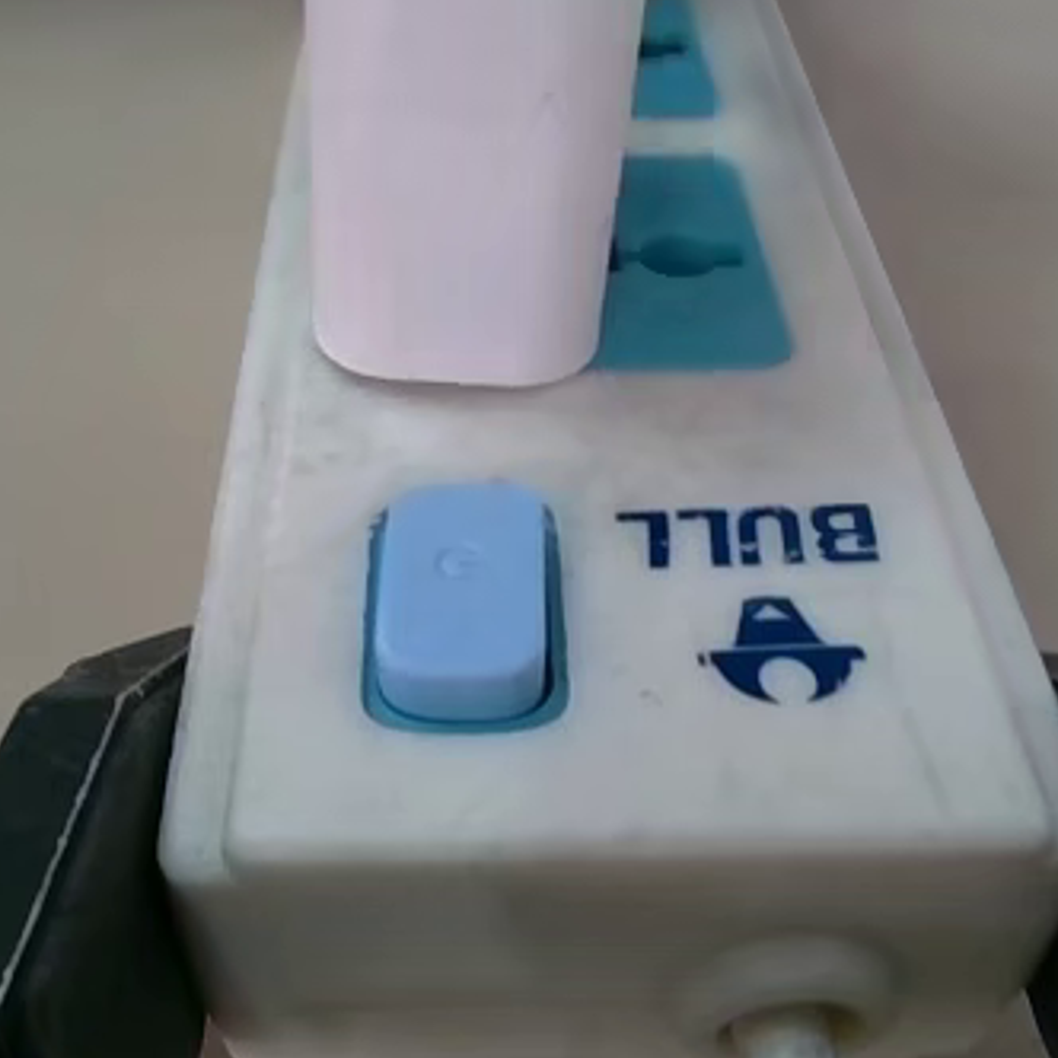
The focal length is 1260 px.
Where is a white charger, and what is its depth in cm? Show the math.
Location: (463, 78)
Endpoints: (310, 89), (632, 89)
Span in pixels = 632 - 310 = 322 px
True span: about 2.2 cm
Depth = focal length * true span / span in pixels = 1260 * 2.2 / 322 = 8.6 cm
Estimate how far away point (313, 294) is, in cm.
9.7
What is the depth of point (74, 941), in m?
0.062
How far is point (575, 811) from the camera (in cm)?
7.1
